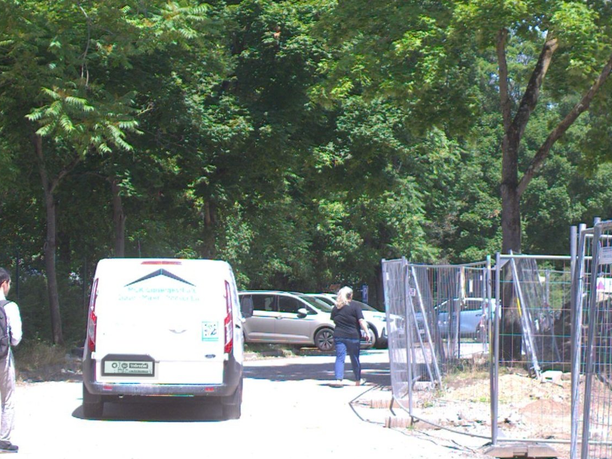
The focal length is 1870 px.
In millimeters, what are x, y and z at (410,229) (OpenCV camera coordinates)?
(3589, 16, 64625)

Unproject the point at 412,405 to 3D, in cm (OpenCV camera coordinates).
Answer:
(146, 238, 2552)

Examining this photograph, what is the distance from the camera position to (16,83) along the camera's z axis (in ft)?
107

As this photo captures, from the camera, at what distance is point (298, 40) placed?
1561 inches

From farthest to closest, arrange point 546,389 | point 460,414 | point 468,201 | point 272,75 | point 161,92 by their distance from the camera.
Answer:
1. point 468,201
2. point 272,75
3. point 161,92
4. point 546,389
5. point 460,414

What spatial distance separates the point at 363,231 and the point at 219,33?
27.4m

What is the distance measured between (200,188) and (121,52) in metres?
14.2

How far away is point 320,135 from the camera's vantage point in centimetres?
4242

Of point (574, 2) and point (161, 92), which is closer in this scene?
point (574, 2)

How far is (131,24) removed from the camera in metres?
29.7

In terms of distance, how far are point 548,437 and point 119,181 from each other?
22170 millimetres

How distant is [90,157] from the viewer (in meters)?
35.5

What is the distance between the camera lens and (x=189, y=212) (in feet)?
138

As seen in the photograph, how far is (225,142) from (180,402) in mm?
16608

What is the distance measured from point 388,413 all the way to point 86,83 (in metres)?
8.72

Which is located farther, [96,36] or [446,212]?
[446,212]

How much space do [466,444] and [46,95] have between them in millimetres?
16127

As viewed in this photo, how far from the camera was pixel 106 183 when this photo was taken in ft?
133

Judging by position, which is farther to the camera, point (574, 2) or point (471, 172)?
point (471, 172)

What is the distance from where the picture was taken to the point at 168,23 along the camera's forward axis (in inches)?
1250

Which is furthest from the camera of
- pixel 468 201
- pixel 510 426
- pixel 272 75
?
pixel 468 201

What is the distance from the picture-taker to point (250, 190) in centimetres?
4205

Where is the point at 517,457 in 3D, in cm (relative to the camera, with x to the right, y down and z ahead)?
(209, 223, 1844)
